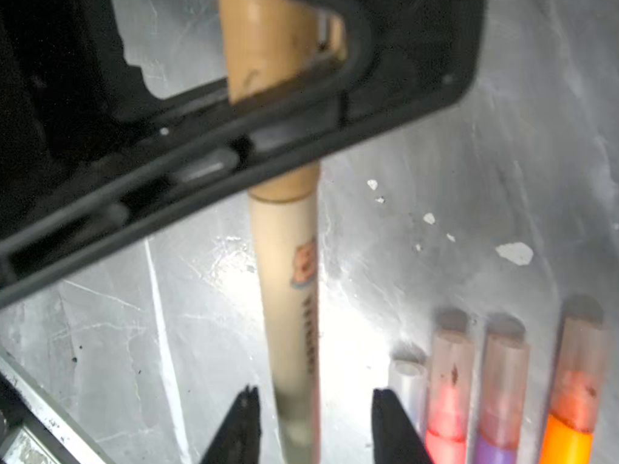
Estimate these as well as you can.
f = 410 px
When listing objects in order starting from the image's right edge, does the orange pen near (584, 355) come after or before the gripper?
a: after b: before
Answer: b
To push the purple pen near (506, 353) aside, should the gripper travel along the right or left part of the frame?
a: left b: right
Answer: b
